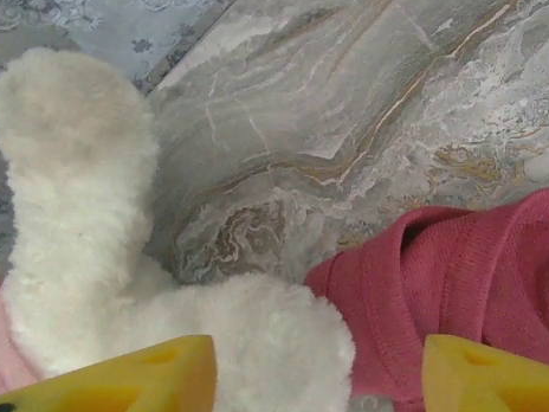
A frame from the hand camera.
When you look at this photo, can you tell me which of the two, the surface at 475,100 or the surface at 134,27, is positioned farther away from the camera that took it?
=> The surface at 134,27 is the more distant one.
What's nearer the camera in this picture, the surface at 372,50 or the surface at 540,203?
=> The surface at 540,203, by the look of it.
Tell me how much more distant the surface at 260,200 is than the surface at 26,288. I need it in centimetres. Round it.
=> About 4 cm further away.
distance camera the surface at 46,114
I need it in centimetres. Round it.
=> I'd say 19 cm.
How much distance lies between the surface at 372,50 and the surface at 475,100, point to point? I need it in centimetres. Round it.
=> I'd say 6 cm.
